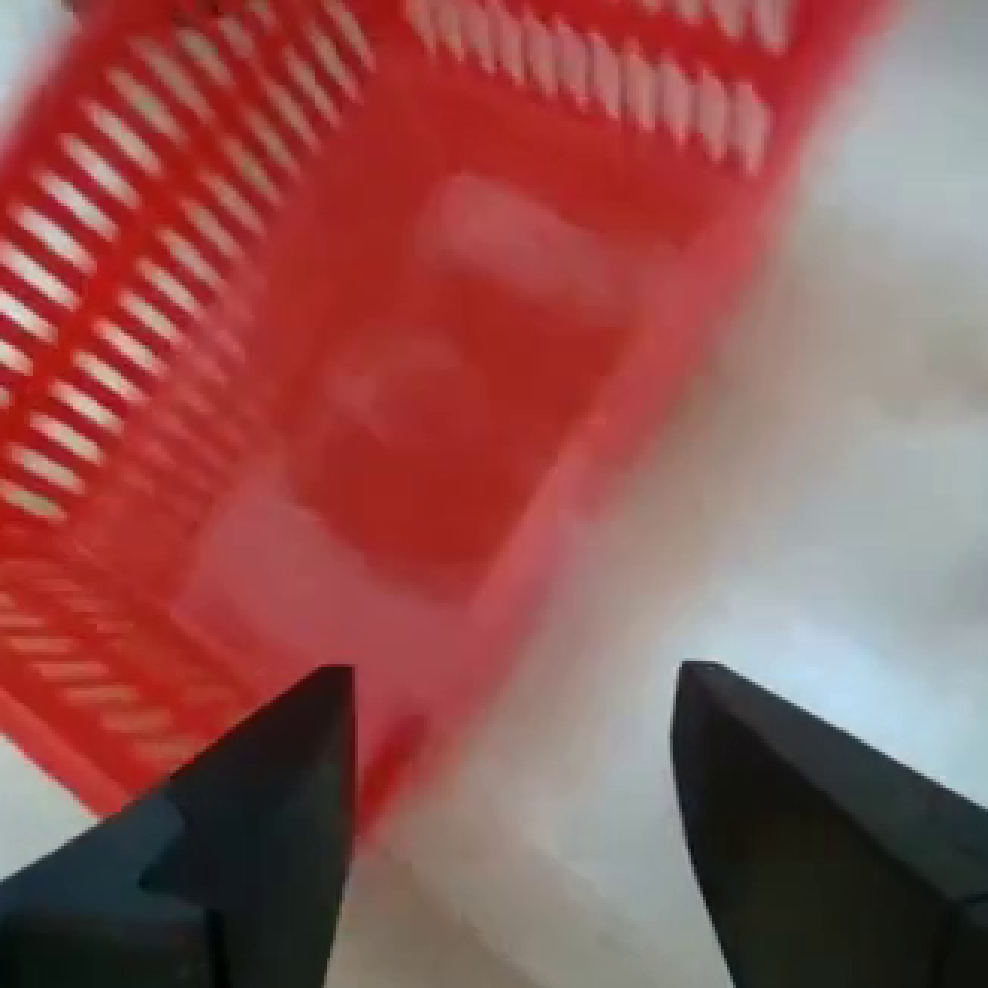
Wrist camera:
distance from camera to the red basket @ (325, 353)? Give it in millimeters.
203

To line the hand up with the red basket @ (325, 353), how far left or right, and how far up or down? Give it in millimeters. Count left and down as positive.
30, -20

